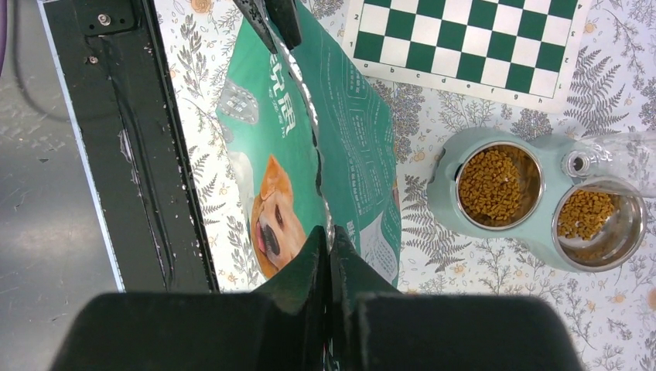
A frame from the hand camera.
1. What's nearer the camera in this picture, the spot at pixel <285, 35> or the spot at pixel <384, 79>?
the spot at pixel <285, 35>
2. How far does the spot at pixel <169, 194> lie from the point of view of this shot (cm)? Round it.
47 cm
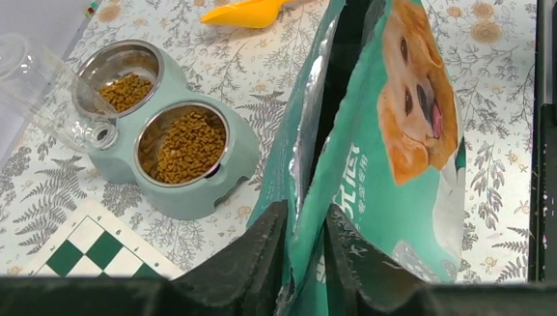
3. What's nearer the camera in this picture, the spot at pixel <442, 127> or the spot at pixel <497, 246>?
the spot at pixel <442, 127>
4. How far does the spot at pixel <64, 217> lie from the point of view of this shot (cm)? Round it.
57 cm
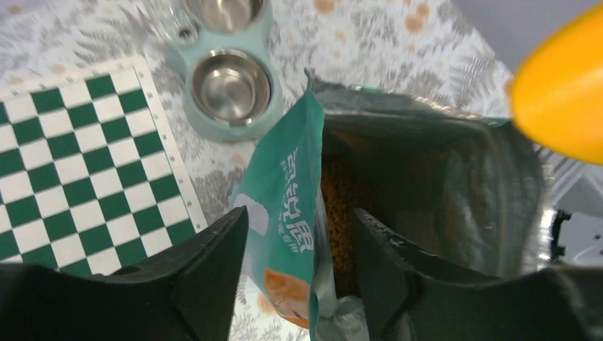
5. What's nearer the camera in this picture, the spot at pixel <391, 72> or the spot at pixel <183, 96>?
the spot at pixel <183, 96>
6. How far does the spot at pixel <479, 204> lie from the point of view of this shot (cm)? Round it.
17 cm
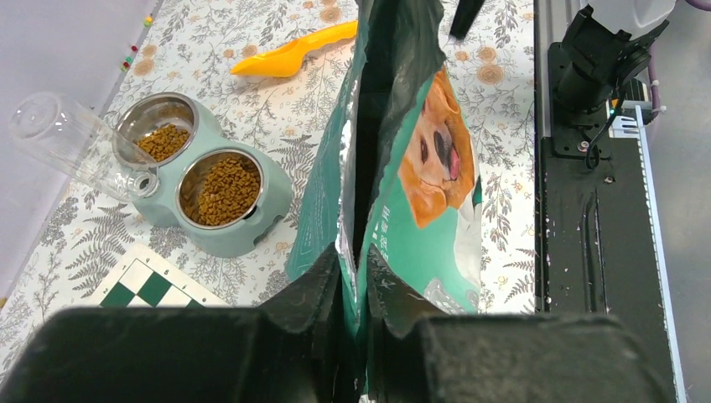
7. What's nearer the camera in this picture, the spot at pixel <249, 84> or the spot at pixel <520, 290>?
the spot at pixel <520, 290>
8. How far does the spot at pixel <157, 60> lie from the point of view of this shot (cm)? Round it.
66 cm
